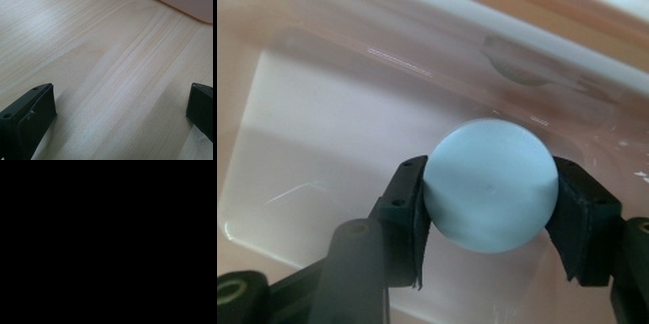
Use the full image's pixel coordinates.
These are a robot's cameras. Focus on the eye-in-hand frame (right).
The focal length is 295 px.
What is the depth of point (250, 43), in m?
0.17
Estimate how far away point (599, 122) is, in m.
0.17
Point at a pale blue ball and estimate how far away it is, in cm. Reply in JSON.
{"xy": [490, 185], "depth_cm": 8.7}
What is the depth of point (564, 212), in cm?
8.4
